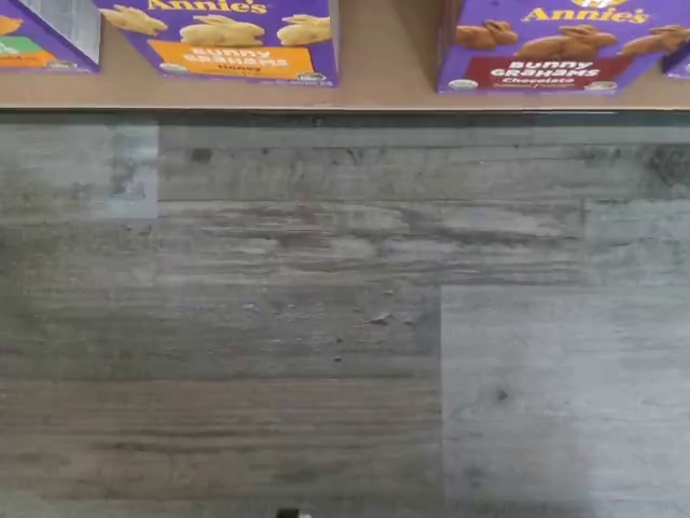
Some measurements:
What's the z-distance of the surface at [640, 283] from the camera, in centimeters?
56.6 centimeters
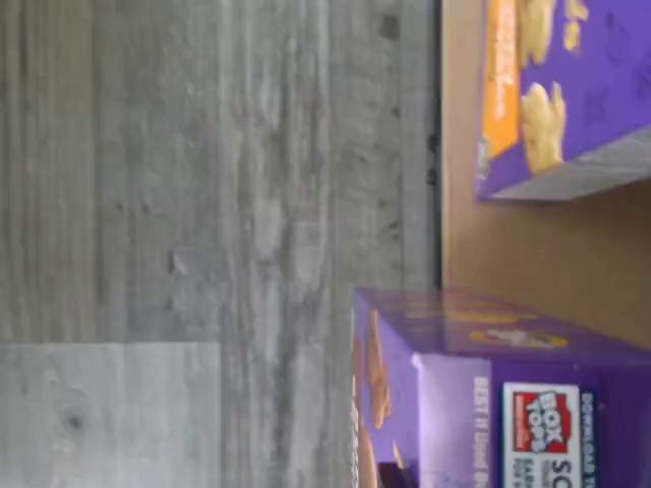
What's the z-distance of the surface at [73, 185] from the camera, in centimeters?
40.9 centimeters
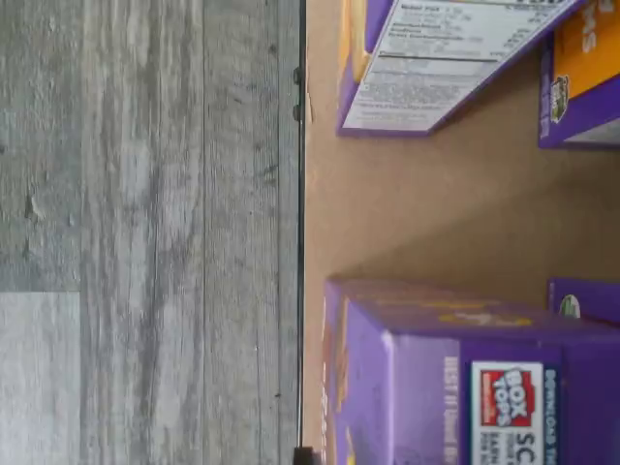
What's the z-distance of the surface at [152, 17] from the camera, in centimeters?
36.9 centimeters
